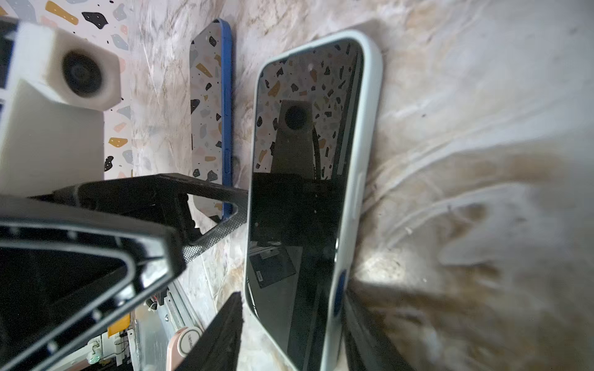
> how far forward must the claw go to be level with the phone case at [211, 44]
12.3 centimetres.
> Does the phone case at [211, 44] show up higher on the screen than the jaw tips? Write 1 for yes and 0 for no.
1.
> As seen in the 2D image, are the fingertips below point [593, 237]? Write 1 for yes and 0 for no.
1.
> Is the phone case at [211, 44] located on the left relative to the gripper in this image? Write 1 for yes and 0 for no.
1
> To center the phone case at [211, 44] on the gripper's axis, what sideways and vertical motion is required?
Left: 6.4 centimetres and up: 10.6 centimetres.
